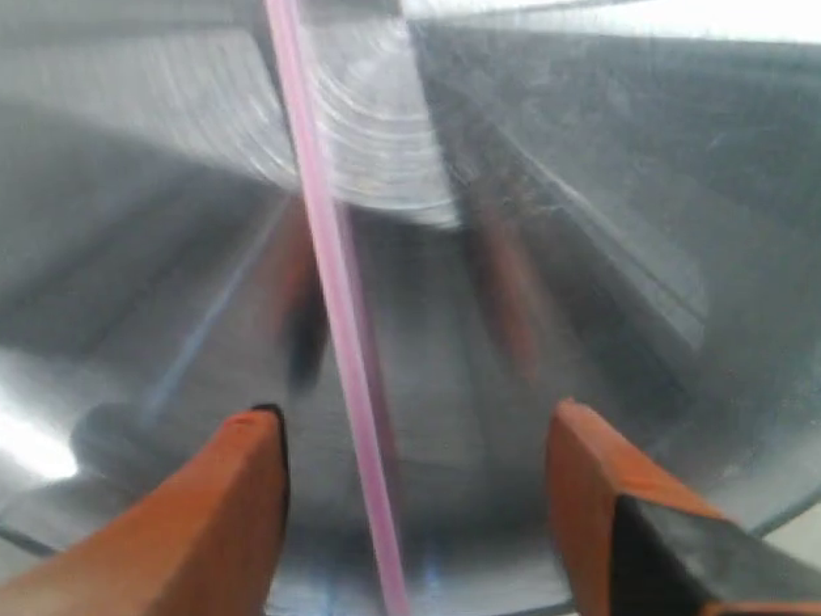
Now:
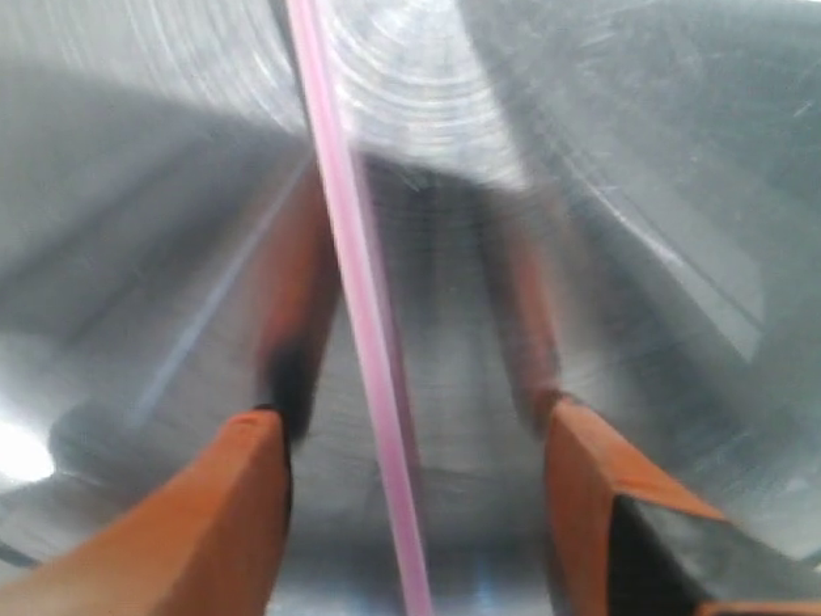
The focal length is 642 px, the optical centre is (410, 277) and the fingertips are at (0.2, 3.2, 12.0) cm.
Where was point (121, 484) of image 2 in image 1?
[133, 481]
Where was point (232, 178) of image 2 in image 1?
[228, 203]
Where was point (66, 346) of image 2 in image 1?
[81, 355]
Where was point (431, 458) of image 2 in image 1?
[411, 451]
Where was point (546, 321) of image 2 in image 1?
[514, 321]
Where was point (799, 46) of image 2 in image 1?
[711, 83]
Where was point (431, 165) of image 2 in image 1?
[400, 189]
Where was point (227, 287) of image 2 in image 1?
[223, 300]
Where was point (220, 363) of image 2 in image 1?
[221, 369]
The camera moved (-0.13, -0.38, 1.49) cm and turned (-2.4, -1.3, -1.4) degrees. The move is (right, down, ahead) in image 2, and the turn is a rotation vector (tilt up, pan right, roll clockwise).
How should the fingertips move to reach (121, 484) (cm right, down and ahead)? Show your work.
Same point in image 1: (133, 481)
Lens distortion: small
Without the rotation = (133, 481) rotated by (2.4, 1.3, 1.4) degrees = (149, 444)
Disparity in y = 444 - 484 = -40 px
Pixels from centre = 444 - 277 = 167 px
Depth = (focal length * move down - pixels from centre * move ahead) / disparity = (642 * (-0.38) - 167 * 1.49) / (-40) = (-243.96 - 248.83) / (-40) = -492.79 / (-40) = 12.3 cm
Right of the camera = (x - centre x) * depth / focal length = (121 - 410) * 12.3 / 642 = -5.5 cm
Down from the camera = (y - centre y) * depth / focal length = (484 - 277) * 12.3 / 642 = 4.0 cm
From the fingertips = (right, down, depth) - fingertips = (-5.5, 4.0, 12.3) - (0.2, 3.2, 12.0) = (-5.7, 0.8, 0.3) cm
Between the fingers? no
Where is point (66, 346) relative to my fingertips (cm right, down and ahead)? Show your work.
Same point in image 1: (81, 355)
Lens distortion: small
Without the rotation = (81, 355) rotated by (2.4, 1.3, 1.4) degrees = (99, 319)
Disparity in x = 99 - 66 = 33 px
Pixels from centre = 99 - 410 = -311 px
Depth = (focal length * move right - pixels from centre * move ahead) / disparity = (642 * (-0.13) - (-311) * 1.49) / 33 = (-83.46 - (-463.39)) / 33 = 379.93 / 33 = 11.5 cm
Right of the camera = (x - centre x) * depth / focal length = (66 - 410) * 11.5 / 642 = -6.2 cm
Down from the camera = (y - centre y) * depth / focal length = (346 - 277) * 11.5 / 642 = 1.2 cm
From the fingertips = (right, down, depth) - fingertips = (-6.2, 1.2, 11.5) - (0.2, 3.2, 12.0) = (-6.4, -2.0, -0.5) cm
Between the fingers? no
